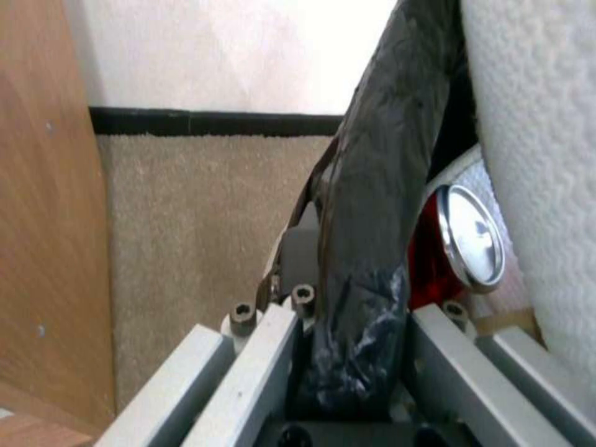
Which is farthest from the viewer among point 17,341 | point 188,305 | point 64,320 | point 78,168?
point 188,305

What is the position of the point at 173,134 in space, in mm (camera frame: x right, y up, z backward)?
(-253, 137, -623)

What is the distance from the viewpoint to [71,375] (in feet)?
0.835

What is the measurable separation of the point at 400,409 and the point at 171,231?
1.817 ft

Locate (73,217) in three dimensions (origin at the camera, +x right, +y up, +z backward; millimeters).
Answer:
(-225, 4, -304)

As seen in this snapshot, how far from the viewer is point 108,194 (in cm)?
55.5

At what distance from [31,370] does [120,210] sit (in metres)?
0.417

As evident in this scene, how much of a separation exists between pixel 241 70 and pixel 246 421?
56.6 cm

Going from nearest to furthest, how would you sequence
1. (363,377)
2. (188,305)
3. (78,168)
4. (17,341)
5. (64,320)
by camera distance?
(363,377), (17,341), (64,320), (78,168), (188,305)

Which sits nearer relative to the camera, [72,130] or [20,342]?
[20,342]

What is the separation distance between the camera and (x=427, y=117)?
0.088 m

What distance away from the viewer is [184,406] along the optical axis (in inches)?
2.61

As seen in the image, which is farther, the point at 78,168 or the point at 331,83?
the point at 331,83

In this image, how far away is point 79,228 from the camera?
0.327 meters

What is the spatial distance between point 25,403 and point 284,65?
522 mm

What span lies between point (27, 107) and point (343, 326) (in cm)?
25.1

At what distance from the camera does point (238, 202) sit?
0.624 meters

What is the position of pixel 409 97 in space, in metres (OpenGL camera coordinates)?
(0.033, 0.028, -0.089)

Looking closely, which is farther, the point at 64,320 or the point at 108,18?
the point at 108,18

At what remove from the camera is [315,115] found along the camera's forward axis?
2.294 feet

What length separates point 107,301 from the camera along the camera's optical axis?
1.516ft

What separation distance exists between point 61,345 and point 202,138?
1.465 feet

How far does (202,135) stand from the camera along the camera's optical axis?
0.640 meters
